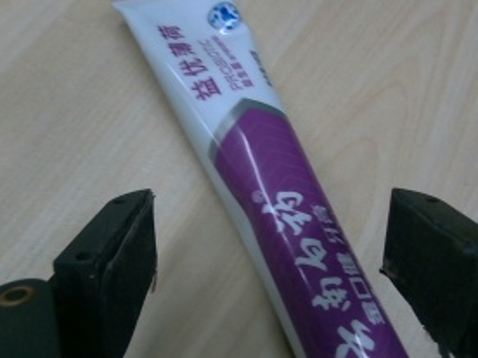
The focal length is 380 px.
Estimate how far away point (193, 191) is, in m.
0.135
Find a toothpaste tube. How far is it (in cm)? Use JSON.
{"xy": [189, 30], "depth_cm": 13.5}
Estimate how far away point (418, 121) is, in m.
0.154
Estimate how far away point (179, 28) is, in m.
0.134
